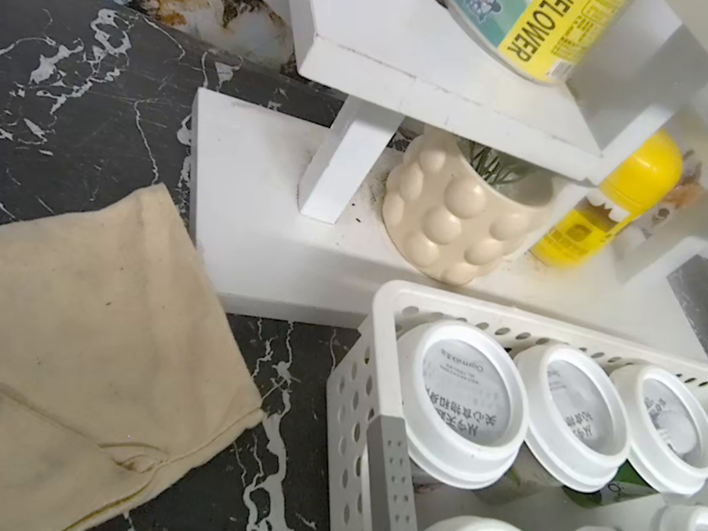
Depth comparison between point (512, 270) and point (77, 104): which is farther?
point (512, 270)
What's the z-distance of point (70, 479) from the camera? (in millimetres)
221 mm
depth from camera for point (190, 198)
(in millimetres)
334 mm
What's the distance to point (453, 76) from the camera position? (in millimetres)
226 mm
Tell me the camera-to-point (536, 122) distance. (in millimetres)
242 mm
